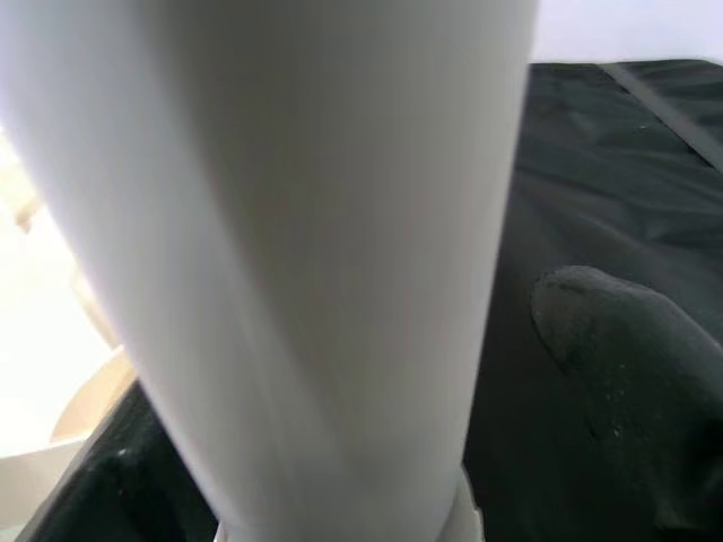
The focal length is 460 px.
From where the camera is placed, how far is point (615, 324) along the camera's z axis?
0.071m

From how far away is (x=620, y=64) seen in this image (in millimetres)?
456

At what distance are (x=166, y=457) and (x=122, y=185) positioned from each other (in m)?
0.038

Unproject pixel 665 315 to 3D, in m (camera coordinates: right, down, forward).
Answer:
(0.045, 0.008, 0.068)

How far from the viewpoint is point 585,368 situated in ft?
0.248

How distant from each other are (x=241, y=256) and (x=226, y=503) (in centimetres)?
3.9

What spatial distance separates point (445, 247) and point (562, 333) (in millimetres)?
34

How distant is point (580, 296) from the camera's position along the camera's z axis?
0.080 metres

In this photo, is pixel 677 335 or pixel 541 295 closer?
pixel 677 335

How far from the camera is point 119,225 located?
55 millimetres

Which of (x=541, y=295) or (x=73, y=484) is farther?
(x=541, y=295)

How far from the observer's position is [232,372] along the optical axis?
2.44 inches

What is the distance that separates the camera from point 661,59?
1.430 feet

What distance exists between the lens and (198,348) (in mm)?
61

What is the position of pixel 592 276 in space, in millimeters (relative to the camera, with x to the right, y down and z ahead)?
(43, 2, 85)

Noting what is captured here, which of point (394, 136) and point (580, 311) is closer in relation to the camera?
point (394, 136)

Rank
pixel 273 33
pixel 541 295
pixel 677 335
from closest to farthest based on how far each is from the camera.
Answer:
pixel 273 33
pixel 677 335
pixel 541 295

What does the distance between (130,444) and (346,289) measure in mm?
37

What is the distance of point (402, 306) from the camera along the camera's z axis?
0.060m

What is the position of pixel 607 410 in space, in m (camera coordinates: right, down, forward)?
(0.037, 0.022, 0.069)

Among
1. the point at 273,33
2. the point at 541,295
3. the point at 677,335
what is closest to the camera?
the point at 273,33

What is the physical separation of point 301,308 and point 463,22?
0.150 feet

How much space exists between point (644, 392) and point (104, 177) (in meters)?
0.075
